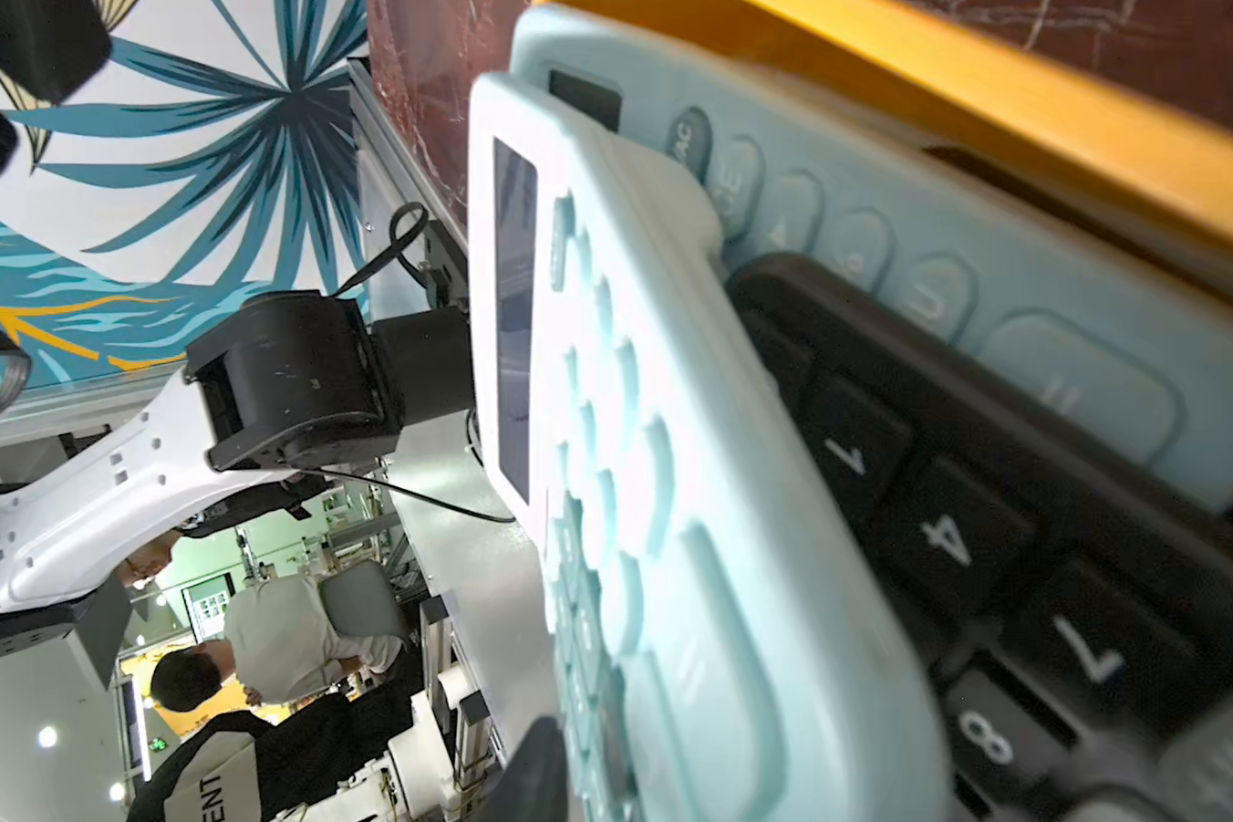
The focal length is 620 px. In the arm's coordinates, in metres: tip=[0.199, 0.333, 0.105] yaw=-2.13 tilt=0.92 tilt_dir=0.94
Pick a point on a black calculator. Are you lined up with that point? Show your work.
Black calculator: at (1230, 763)
Where the gripper would land, going straight down: (785, 667)
Gap right in the picture ≈ 0.053 m
Gap up in the picture ≈ 0.030 m (measured parallel to the ground, though from here the point appears below the landing spot)
Picture right, in the arm's axes = (cos(yaw), sin(yaw)) = (cos(-2.13), sin(-2.13)) = (-0.531, -0.848)
Picture up, in the arm's axes = (-sin(yaw), cos(yaw)) = (0.848, -0.531)
Move = gap right · picture right + gap up · picture up = 0.053 · (-0.531, -0.848) + 0.030 · (0.848, -0.531) = (-0.003, -0.061) m
New position = tip + move = (0.199, 0.333) + (-0.003, -0.061) = (0.196, 0.272) m
Length of the move = √((-0.003)² + (-0.061)²) = 0.061 m
Lined up (within 0.02 m)? 0.061 ≥ 0.02, so no
